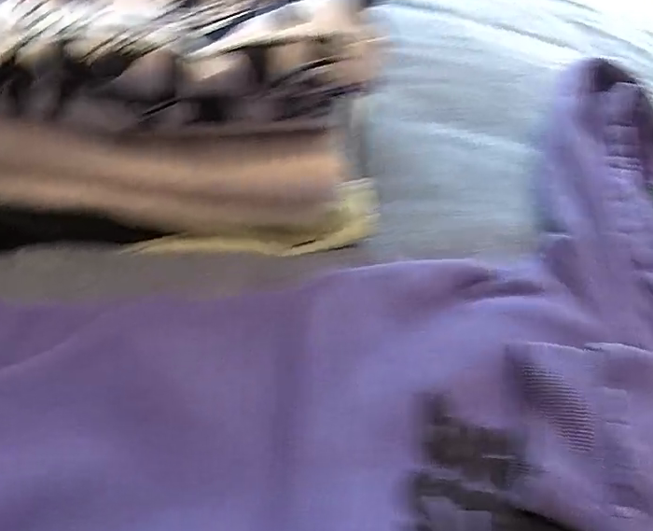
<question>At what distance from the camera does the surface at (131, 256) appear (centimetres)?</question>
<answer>33</answer>
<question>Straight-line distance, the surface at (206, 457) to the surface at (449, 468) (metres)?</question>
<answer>0.10</answer>
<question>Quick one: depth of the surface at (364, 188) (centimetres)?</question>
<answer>39</answer>
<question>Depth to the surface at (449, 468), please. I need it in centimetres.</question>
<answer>23</answer>
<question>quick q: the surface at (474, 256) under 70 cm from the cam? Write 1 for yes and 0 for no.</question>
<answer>1</answer>
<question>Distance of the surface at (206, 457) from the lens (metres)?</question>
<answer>0.22</answer>
